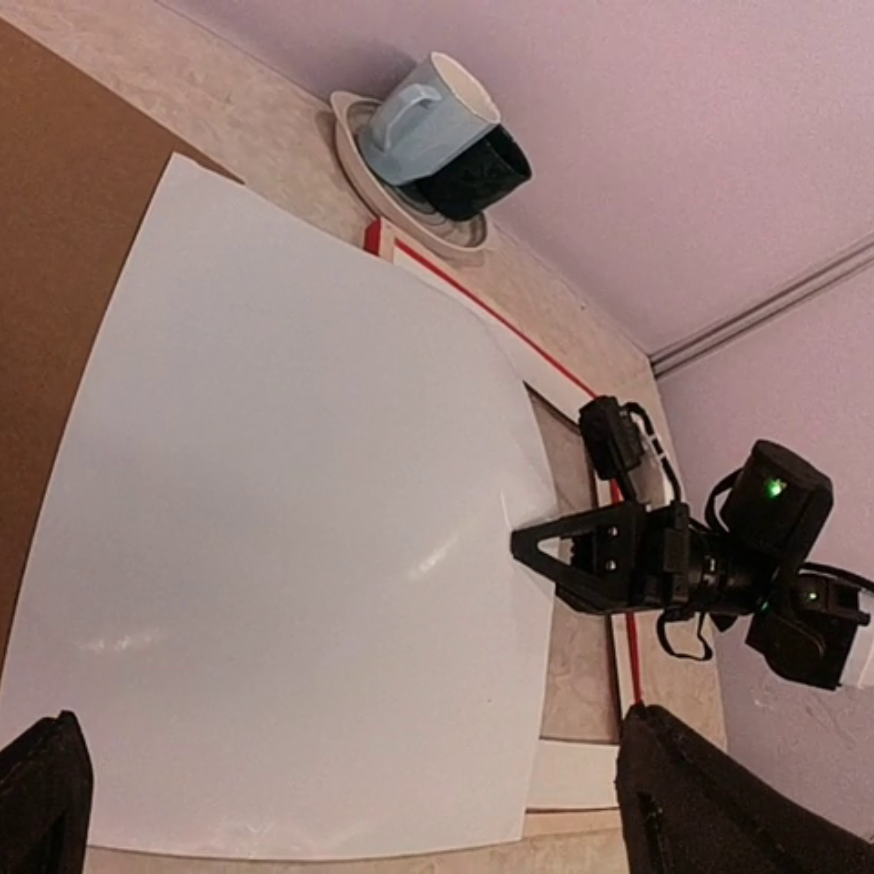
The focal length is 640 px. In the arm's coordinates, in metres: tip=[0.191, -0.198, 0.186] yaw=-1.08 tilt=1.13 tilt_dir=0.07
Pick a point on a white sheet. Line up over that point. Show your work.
White sheet: at (290, 629)
Where the gripper would land: (50, 749)
Gap right in the image ~ 0.112 m
Gap up in the image ~ 0.068 m
Image right, in the arm's axes = (cos(yaw), sin(yaw)) = (cos(-1.08), sin(-1.08)) = (0.471, -0.882)
Image up, in the arm's axes = (-sin(yaw), cos(yaw)) = (0.882, 0.471)
Move = gap right * image right + gap up * image up = 0.112 * (0.471, -0.882) + 0.068 * (0.882, 0.471) = (0.113, -0.067) m
Goal = tip + move = (0.191, -0.198) + (0.113, -0.067) = (0.304, -0.265) m
Distance to move = sqrt(0.113**2 + (-0.067)**2) = 0.131 m
Lined up before the move (within 0.02 m)? 0.131 >= 0.02, so no
